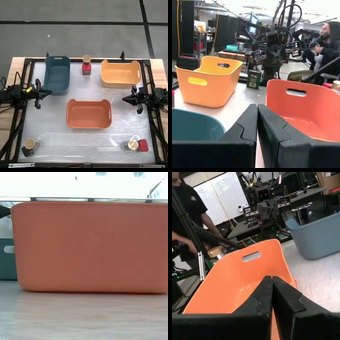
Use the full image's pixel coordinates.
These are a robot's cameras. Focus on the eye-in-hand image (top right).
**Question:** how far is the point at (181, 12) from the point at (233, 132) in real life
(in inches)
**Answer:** 175.5 inches

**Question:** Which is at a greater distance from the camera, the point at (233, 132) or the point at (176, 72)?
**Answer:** the point at (176, 72)

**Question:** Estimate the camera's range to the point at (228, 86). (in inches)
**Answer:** 18.8 inches

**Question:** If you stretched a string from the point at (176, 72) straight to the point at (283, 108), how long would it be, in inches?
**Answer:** 13.7 inches

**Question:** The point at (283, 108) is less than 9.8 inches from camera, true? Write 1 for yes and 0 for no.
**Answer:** 0

